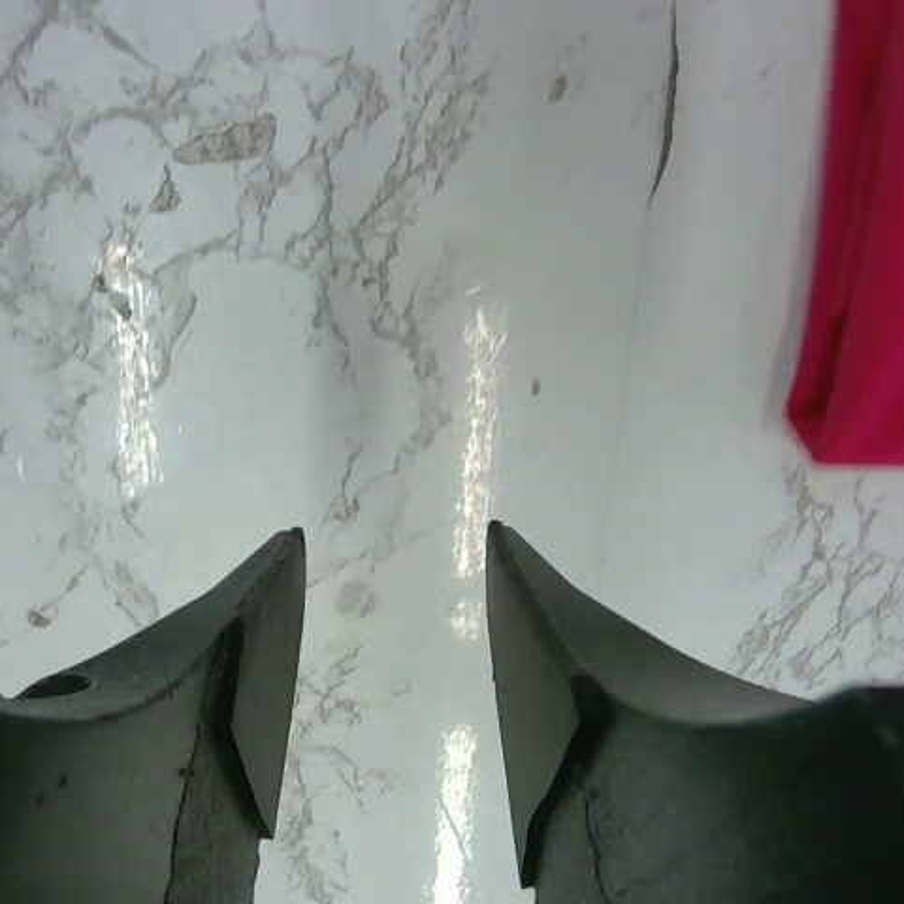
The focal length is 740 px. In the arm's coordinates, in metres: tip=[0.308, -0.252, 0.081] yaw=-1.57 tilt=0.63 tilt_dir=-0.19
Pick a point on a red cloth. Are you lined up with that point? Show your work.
Red cloth: pixel (893, 375)
Spot straight below the gripper: (363, 457)
Offset right in the image ≈ 0.141 m
Offset up in the image ≈ 0.026 m
Image right, in the arm's axes = (cos(yaw), sin(yaw)) = (cos(-1.57), sin(-1.57)) = (0.001, -1.000)
Image up, in the arm's axes = (-sin(yaw), cos(yaw)) = (1.000, 0.001)
Move = offset right × image right + offset up × image up = 0.141 × (0.001, -1.000) + 0.026 × (1.000, 0.001) = (0.026, -0.141) m
New position = tip + move = (0.308, -0.252) + (0.026, -0.141) = (0.334, -0.393) m
Length of the move = √(0.026² + (-0.141)²) = 0.143 m
Lined up (within 0.02 m)? 0.143 ≥ 0.02, so no
